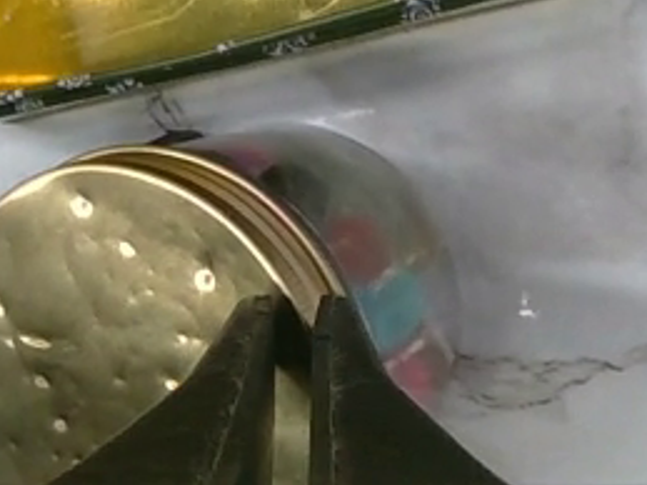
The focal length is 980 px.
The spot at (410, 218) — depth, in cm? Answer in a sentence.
Along the camera's viewing axis, the spot at (410, 218) is 19.6 cm out.
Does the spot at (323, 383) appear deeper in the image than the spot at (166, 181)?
No.
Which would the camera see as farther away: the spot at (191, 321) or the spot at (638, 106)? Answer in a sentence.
Ranking the spot at (191, 321) and the spot at (638, 106) by depth, the farther comes out as the spot at (638, 106).
